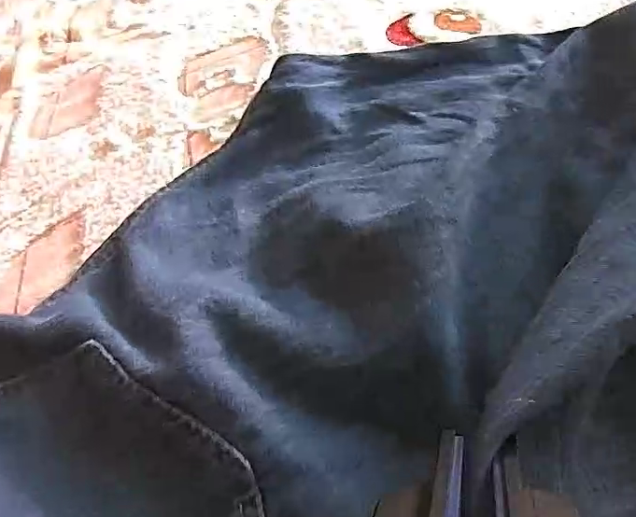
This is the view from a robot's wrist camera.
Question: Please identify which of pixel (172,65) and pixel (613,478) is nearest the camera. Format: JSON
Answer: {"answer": "pixel (613,478)"}

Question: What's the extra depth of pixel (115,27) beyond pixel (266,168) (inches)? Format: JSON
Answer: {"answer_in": 5.7}

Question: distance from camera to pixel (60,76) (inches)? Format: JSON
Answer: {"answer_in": 12.4}

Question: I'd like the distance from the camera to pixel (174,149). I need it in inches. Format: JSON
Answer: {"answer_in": 9.5}

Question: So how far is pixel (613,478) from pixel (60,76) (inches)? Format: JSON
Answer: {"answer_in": 13.6}

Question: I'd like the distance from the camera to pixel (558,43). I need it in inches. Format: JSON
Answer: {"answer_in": 8.8}

